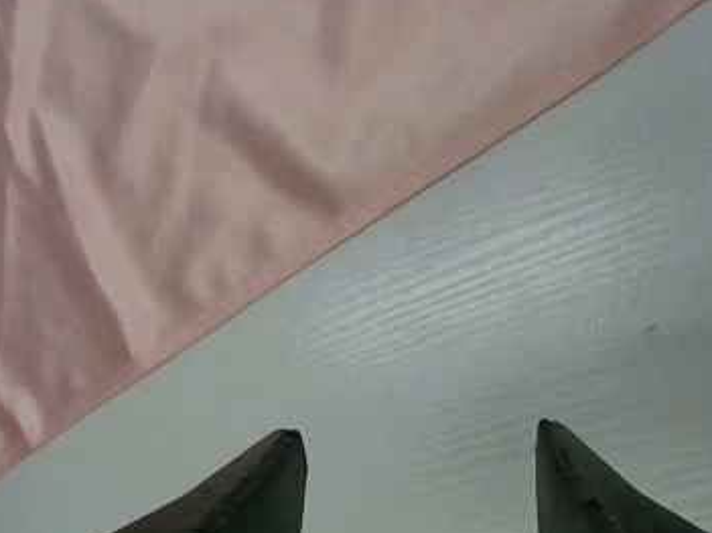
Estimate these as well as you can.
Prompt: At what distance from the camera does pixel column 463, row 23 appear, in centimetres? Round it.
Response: Around 25cm.

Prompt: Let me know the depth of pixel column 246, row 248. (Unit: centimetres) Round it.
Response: Around 30cm.

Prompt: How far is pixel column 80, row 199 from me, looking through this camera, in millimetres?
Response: The camera is 341mm from pixel column 80, row 199.

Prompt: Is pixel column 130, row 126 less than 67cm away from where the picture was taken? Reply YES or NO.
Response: YES

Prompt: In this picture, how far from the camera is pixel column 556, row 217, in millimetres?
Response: Close to 233mm.

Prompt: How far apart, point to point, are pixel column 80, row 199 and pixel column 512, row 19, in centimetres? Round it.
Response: The distance is about 19cm.

